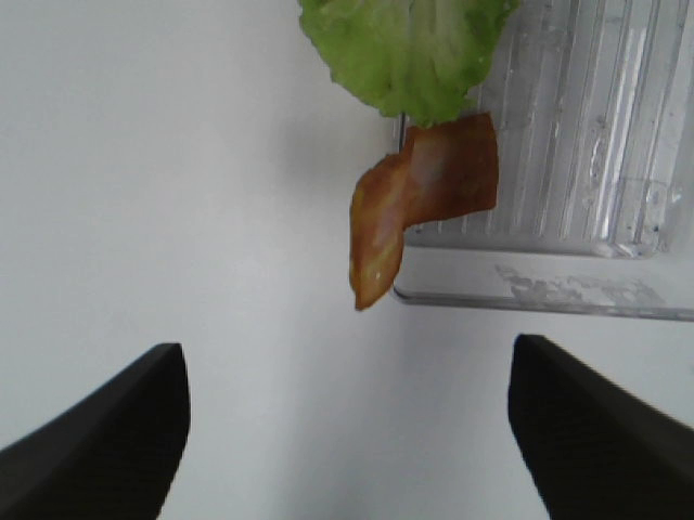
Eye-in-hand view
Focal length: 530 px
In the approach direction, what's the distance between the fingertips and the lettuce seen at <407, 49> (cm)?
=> 8.7 cm.
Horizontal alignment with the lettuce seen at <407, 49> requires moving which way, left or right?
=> Right.
